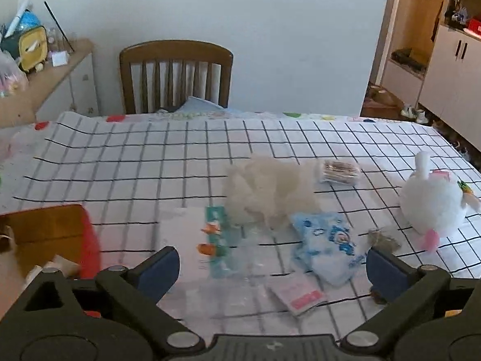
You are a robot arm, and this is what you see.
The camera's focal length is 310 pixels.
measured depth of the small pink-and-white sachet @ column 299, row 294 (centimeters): 31.1
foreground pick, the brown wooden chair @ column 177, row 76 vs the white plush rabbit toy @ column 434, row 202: white plush rabbit toy
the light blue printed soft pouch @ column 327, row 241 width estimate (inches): 3.1
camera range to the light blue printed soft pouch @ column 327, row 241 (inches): 14.8
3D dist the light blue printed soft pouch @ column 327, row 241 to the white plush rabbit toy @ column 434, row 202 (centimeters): 16.1
